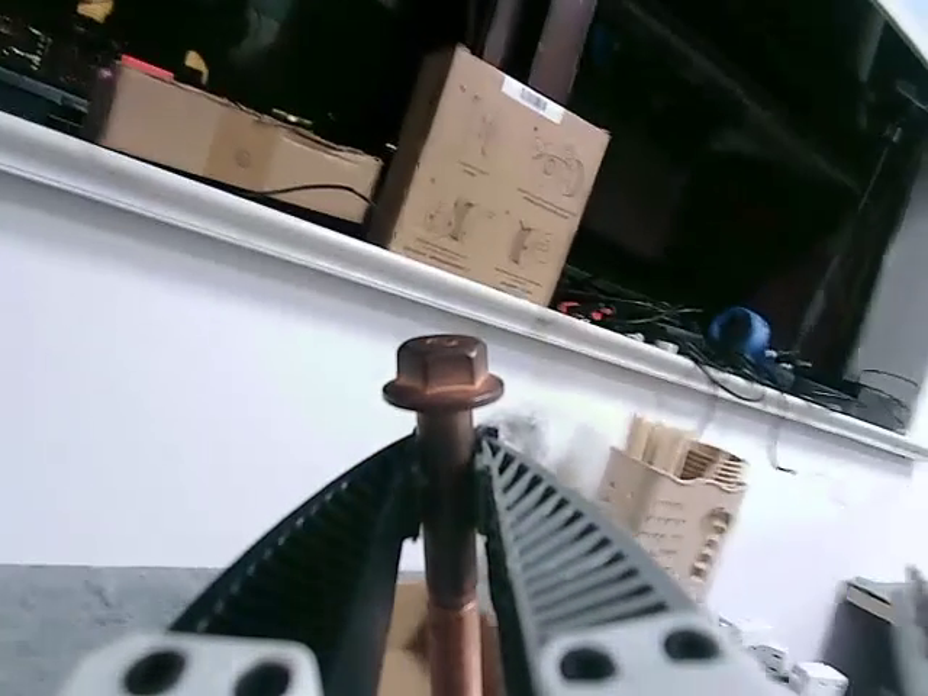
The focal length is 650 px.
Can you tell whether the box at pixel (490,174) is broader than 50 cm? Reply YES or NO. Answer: NO
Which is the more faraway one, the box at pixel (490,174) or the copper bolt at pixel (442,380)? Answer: The box is the farther one.
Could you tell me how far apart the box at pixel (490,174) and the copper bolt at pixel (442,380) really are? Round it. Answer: Approximately 61 cm.
